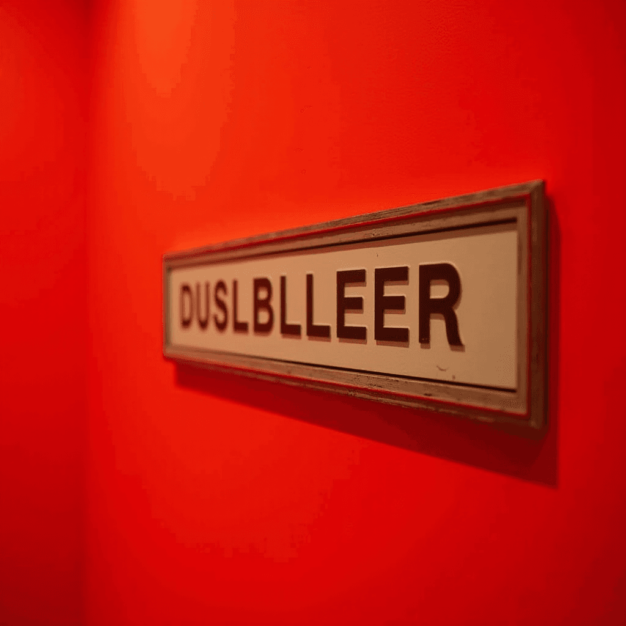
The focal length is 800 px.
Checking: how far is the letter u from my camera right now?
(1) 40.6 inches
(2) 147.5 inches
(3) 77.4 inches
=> (1) 40.6 inches
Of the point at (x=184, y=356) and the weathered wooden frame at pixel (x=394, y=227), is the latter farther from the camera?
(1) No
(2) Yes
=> (1) No
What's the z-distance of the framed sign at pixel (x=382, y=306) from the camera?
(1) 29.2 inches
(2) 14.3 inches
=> (1) 29.2 inches
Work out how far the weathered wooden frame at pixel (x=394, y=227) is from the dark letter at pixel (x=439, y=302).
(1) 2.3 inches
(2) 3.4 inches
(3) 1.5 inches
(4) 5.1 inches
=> (2) 3.4 inches
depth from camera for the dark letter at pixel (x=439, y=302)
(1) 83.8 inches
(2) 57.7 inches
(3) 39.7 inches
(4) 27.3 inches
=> (4) 27.3 inches
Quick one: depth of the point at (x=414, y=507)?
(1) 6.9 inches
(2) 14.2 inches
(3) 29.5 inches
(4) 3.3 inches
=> (3) 29.5 inches
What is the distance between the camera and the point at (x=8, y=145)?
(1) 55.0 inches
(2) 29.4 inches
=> (1) 55.0 inches
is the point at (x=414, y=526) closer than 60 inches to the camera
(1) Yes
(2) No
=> (1) Yes
